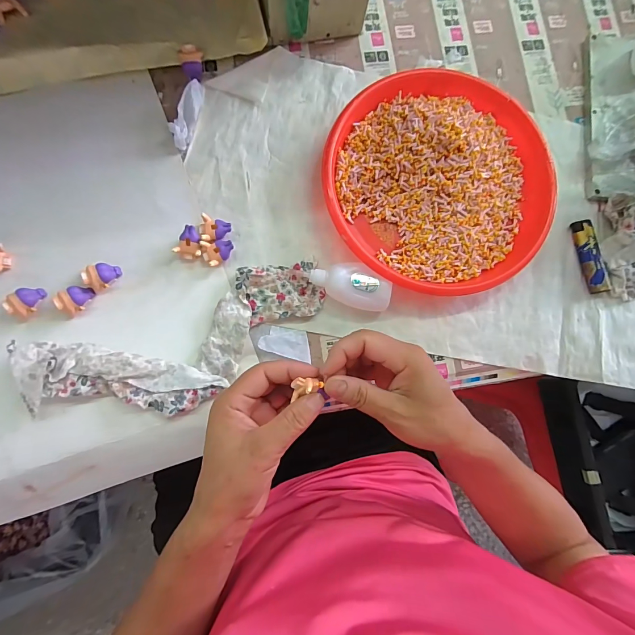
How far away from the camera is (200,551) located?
237mm

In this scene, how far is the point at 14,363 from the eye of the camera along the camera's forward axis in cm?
29.4

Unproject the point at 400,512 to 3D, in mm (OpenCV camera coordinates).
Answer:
(82, 191, 333)

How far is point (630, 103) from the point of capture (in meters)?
0.378

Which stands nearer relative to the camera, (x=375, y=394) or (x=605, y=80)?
(x=375, y=394)

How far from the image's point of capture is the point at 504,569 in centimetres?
26.8

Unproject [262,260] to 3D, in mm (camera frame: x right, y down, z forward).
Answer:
(-56, -58, 346)

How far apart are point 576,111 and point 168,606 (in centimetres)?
62.3

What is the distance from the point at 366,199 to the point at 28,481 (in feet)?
1.368

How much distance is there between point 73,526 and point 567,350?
101.0 centimetres

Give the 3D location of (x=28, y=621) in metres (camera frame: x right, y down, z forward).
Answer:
(-0.805, 0.846, 0.947)

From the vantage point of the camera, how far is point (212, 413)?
10.38 inches

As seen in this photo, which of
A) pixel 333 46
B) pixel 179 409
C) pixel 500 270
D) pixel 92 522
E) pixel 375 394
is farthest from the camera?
pixel 92 522

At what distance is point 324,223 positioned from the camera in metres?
0.361

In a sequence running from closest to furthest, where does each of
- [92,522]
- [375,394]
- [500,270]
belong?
[375,394], [500,270], [92,522]

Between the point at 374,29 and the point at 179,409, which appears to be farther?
the point at 374,29

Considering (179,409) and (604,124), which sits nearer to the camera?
(179,409)

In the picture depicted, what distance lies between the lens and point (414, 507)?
352 mm

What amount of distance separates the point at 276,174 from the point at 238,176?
3.9cm

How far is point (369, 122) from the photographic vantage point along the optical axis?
0.362m

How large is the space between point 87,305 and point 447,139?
0.382 meters

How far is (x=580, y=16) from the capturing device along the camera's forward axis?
414mm

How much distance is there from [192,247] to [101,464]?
0.717ft
